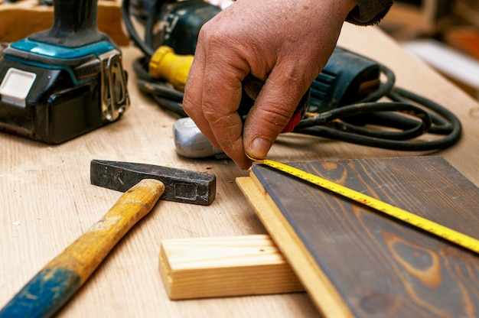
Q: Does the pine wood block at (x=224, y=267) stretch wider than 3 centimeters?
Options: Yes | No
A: Yes
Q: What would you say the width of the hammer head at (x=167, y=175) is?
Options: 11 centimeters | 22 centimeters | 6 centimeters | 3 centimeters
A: 3 centimeters
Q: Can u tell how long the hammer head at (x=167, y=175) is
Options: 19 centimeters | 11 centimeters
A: 11 centimeters
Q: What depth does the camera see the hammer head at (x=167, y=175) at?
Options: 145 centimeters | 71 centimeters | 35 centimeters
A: 71 centimeters
